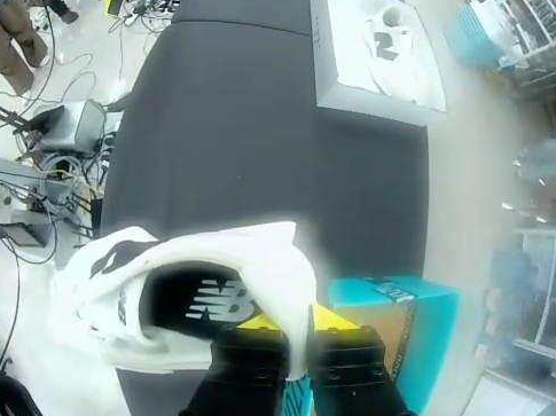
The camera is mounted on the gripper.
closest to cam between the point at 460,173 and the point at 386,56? The point at 386,56.
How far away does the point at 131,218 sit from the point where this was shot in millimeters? Approx. 399mm.
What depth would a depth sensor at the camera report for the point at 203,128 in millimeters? Approx. 429mm.
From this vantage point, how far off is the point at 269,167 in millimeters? Approx. 444mm.
